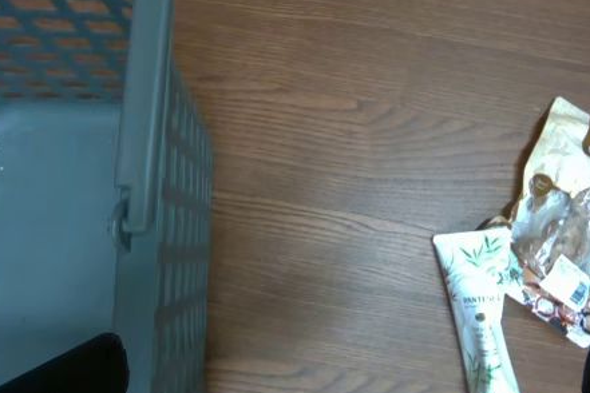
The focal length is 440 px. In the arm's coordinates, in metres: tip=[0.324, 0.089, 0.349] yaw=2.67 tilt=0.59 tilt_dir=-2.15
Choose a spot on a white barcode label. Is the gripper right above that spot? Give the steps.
White barcode label: at (567, 282)
Where the gripper would land: (321, 282)
Error right in the picture ≈ 0.248 m
Error up in the picture ≈ 0.003 m
Picture right, in the arm's axes = (cos(yaw), sin(yaw)) = (cos(2.67), sin(2.67)) = (-0.891, 0.454)
Picture up, in the arm's axes = (-sin(yaw), cos(yaw)) = (-0.454, -0.891)
Move = error right × picture right + error up × picture up = 0.248 × (-0.891, 0.454) + 0.003 × (-0.454, -0.891) = (-0.222, 0.110) m
Goal = tip + move = (0.324, 0.089) + (-0.222, 0.110) = (0.102, 0.199) m
Length of the move = √((-0.222)² + 0.110²) = 0.248 m
Lined up (within 0.02 m)? 0.248 ≥ 0.02, so no
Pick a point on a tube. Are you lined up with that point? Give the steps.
Tube: at (478, 262)
Where the gripper would land: (321, 282)
Error right in the picture ≈ 0.156 m
Error up in the picture ≈ 0.022 m
Picture right, in the arm's axes = (cos(yaw), sin(yaw)) = (cos(2.67), sin(2.67)) = (-0.891, 0.454)
Picture up, in the arm's axes = (-sin(yaw), cos(yaw)) = (-0.454, -0.891)
Move = error right × picture right + error up × picture up = 0.156 × (-0.891, 0.454) + 0.022 × (-0.454, -0.891) = (-0.149, 0.051) m
Goal = tip + move = (0.324, 0.089) + (-0.149, 0.051) = (0.175, 0.140) m
Length of the move = √((-0.149)² + 0.051²) = 0.157 m
Lined up (within 0.02 m)? 0.157 ≥ 0.02, so no
